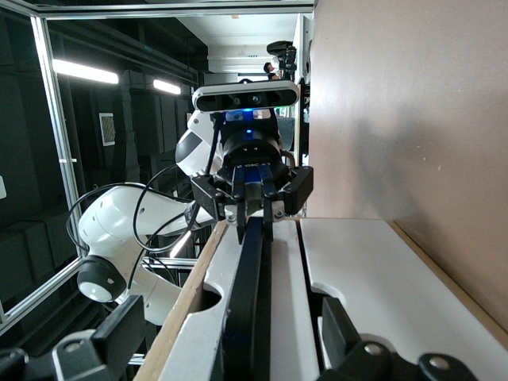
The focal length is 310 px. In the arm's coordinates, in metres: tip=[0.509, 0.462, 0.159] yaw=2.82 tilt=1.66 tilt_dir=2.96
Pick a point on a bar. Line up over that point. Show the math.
Bar: pixel (248, 279)
Going straight down, the gripper lands at: (256, 304)
Gap right in the picture ≈ 0.015 m (as if seen from straight overhead; perspective puts the point's pixel left of the landing spot)
Gap up in the picture ≈ -0.006 m (as if seen from straight overhead; perspective puts the point's pixel above the landing spot)
Picture right, in the arm's axes = (cos(yaw), sin(yaw)) = (cos(2.82), sin(2.82)) = (-0.949, 0.316)
Picture up, in the arm's axes = (-sin(yaw), cos(yaw)) = (-0.316, -0.949)
Move = gap right × picture right + gap up × picture up = 0.015 × (-0.949, 0.316) + (-0.006) × (-0.316, -0.949) = (-0.012, 0.010) m
Goal = tip + move = (0.509, 0.462) + (-0.012, 0.010) = (0.497, 0.472) m
Length of the move = √((-0.012)² + 0.010²) = 0.016 m
Lined up before moving (within 0.02 m)? 0.016 < 0.02, so yes
